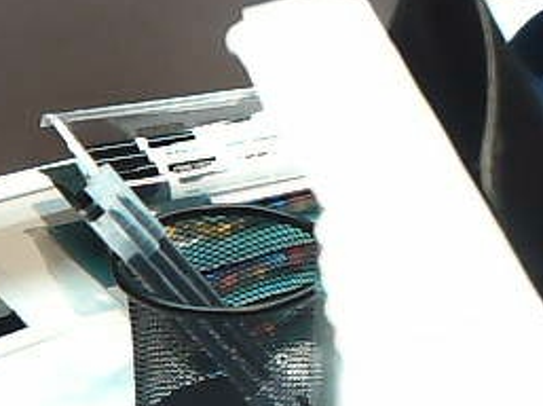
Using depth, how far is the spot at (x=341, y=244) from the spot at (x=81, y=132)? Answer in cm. 44.7 centimeters
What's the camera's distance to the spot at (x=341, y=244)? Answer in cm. 12.1 centimeters
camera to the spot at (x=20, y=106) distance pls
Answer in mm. 621 millimeters
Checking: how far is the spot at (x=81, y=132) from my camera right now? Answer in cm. 55.2 centimeters
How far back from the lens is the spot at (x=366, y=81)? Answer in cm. 13.9 centimeters
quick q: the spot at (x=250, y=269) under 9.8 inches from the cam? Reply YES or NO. NO
